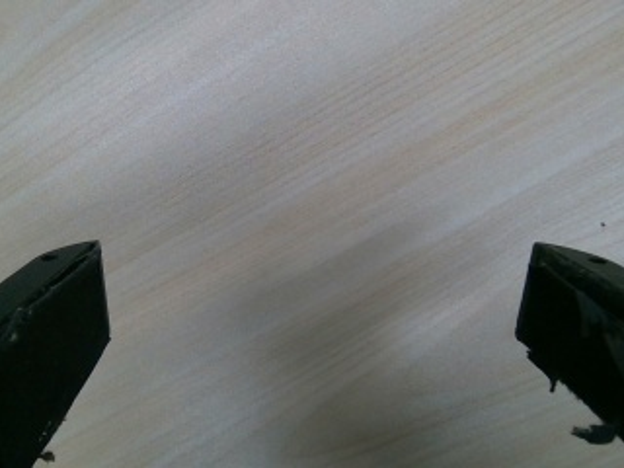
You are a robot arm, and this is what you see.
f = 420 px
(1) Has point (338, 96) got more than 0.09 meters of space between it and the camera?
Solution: Yes
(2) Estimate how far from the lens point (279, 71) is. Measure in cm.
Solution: Estimated at 13.3 centimeters.
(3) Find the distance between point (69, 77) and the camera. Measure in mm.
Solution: 133 millimeters or so.
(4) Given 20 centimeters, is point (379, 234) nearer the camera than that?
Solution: Yes
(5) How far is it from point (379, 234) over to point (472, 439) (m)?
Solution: Just about 0.071 meters.
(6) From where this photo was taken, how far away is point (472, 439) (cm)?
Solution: 13.8 centimeters from the camera.
